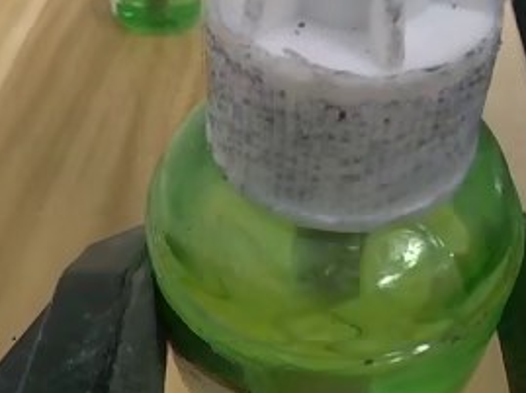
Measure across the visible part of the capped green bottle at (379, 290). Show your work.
Physical span ≈ 3.7 cm
Endpoints: (153, 276), (508, 299)
Apparent span = √((508 − 153)² + (299 − 276)²) = 356 px
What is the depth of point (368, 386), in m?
0.08
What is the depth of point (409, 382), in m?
0.08
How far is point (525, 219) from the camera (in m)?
0.09
